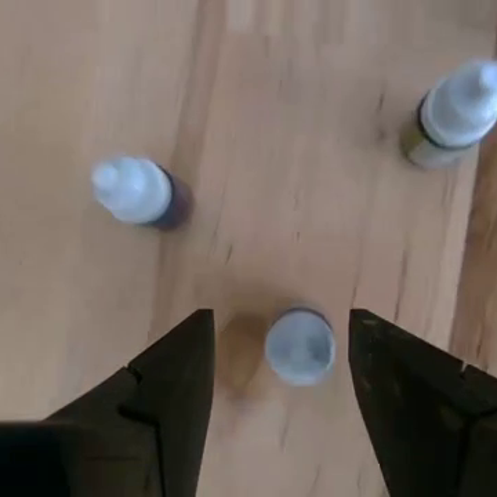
Prompt: From the camera, how far is the small bottle near (461, 108) in centimeters? No need to be exact. Leave out the unit.
Response: 10

Prompt: Give the depth of the white cap near (298, 347) relative to the camera. [centimeters] No need to be exact. Leave out the unit.
Response: 10

